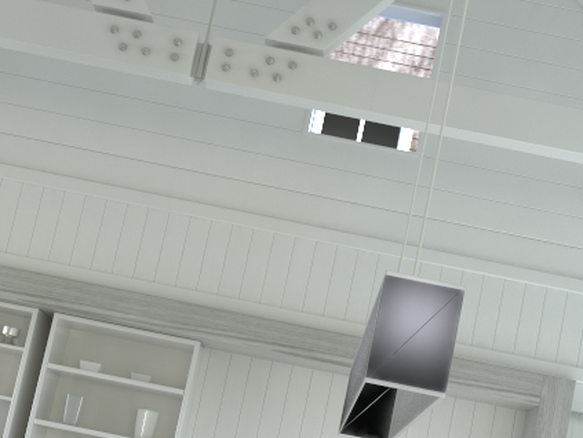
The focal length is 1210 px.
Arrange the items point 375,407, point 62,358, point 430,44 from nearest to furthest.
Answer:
1. point 375,407
2. point 62,358
3. point 430,44

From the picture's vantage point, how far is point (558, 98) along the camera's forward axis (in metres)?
7.98

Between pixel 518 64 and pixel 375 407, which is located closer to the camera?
pixel 375 407

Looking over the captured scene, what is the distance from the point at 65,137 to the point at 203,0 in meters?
1.27

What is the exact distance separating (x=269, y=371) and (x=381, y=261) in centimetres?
103

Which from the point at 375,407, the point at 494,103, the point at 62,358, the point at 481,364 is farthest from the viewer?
the point at 62,358

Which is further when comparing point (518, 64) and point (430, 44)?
point (430, 44)

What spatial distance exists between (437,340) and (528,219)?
498cm

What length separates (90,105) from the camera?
7973mm

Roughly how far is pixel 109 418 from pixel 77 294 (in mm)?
934

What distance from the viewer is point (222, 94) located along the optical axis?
799 centimetres

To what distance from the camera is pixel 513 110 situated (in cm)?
554

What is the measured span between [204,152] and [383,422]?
11.4ft

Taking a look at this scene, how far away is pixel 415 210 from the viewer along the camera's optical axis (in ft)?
25.6

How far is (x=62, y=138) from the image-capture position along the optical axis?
26.0 feet

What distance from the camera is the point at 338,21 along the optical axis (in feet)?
18.5

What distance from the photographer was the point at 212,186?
7.84 meters

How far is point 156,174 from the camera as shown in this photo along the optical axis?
7858 millimetres

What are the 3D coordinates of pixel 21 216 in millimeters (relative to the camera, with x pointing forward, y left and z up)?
(7799, 1709, 6)

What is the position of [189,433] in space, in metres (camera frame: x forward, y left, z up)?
(7.80, 0.66, -1.39)

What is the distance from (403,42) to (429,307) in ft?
29.6

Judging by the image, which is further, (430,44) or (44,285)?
(430,44)

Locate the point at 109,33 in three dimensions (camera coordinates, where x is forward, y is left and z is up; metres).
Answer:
(5.63, 0.82, 0.83)
